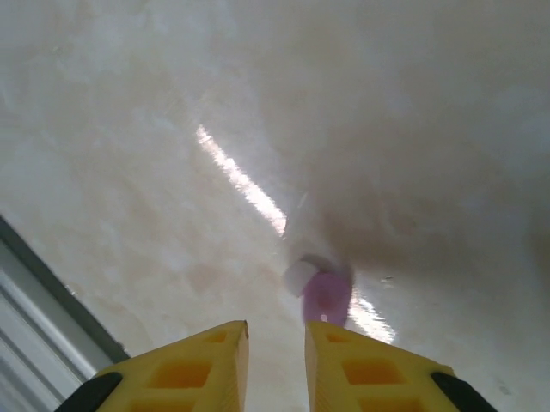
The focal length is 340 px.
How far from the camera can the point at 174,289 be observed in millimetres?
140

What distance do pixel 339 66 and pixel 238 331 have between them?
0.077m

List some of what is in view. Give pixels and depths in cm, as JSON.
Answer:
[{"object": "pale pink earbud", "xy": [324, 294], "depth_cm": 10.9}]

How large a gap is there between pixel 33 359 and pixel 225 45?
202mm

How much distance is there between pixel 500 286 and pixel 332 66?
0.082 metres

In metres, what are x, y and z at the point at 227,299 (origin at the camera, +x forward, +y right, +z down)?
(0.133, -0.019, 0.035)

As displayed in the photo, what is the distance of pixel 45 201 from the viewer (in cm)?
15.0

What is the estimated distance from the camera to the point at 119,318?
15.7cm

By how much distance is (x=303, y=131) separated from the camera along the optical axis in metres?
0.105

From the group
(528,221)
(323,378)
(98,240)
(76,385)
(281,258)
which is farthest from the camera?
(76,385)

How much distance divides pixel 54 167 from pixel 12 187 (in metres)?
0.031

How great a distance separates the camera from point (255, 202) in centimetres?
11.7

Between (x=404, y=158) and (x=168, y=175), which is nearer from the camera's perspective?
(x=404, y=158)

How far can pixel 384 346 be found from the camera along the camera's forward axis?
74mm

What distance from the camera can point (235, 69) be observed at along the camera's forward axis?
10.6cm

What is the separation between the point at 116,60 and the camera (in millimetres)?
119

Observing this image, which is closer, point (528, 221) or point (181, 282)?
point (528, 221)

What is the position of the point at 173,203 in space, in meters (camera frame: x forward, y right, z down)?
(0.128, -0.039, -0.002)
